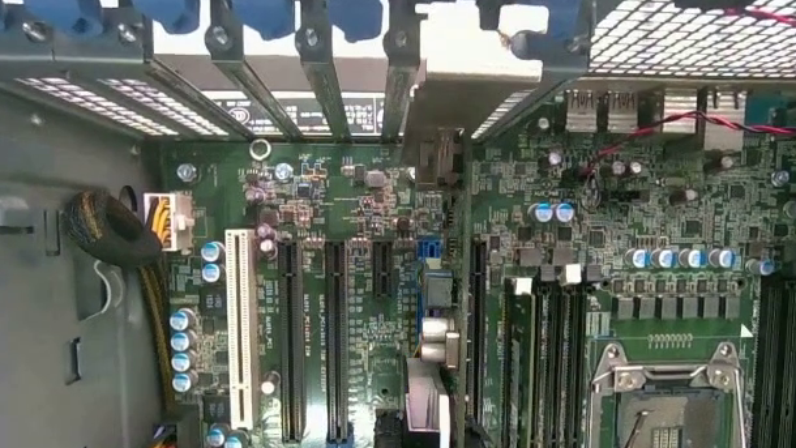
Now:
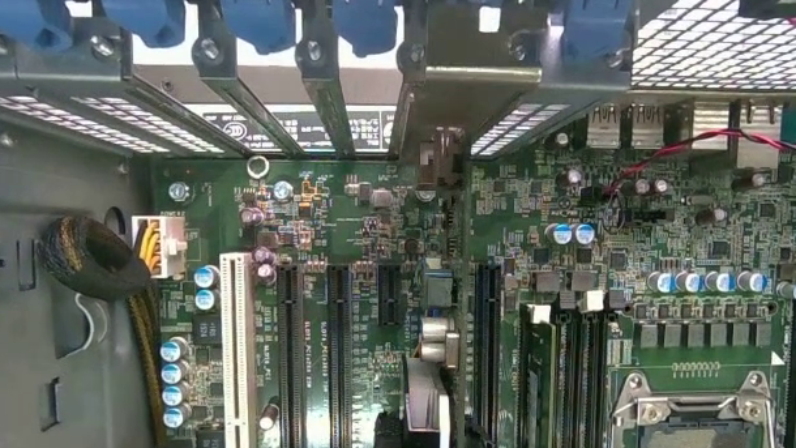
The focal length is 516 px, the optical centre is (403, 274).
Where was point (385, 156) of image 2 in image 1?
[379, 139]
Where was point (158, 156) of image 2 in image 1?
[167, 138]
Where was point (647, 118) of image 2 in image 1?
[623, 104]
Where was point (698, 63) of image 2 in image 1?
[662, 51]
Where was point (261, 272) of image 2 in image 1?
[263, 247]
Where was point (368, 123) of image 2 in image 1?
[363, 109]
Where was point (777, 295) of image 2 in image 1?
[746, 272]
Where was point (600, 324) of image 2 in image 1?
[579, 296]
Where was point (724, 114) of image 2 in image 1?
[693, 100]
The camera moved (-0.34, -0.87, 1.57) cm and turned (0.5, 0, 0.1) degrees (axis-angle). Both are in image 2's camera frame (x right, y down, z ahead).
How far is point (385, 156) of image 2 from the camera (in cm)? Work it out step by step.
In image 1: (379, 139)
Lens distortion: small
Without the rotation = (379, 139) rotated by (-0.5, 0, -0.1) degrees = (379, 144)
Shift in y = 144 - 156 = -12 px
Pixels from centre = 144 - 274 = -130 px
Depth = (focal length * move down - pixels from centre * move ahead) / shift = (516 * (-0.87) - (-130) * 1.57) / (-12) = (-448.92 - (-204.1)) / (-12) = -244.82 / (-12) = 20.4 cm
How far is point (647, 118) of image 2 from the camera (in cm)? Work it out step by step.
In image 1: (623, 104)
Lens distortion: small
Without the rotation = (623, 104) rotated by (-0.5, 0, -0.1) degrees = (622, 109)
Shift in x = 622 - 647 = -25 px
Pixels from centre = 622 - 403 = 219 px
Depth = (focal length * move right - pixels from centre * move ahead) / shift = (516 * (-0.34) - 219 * 1.57) / (-25) = (-175.44 - 343.83) / (-25) = -519.27 / (-25) = 20.8 cm
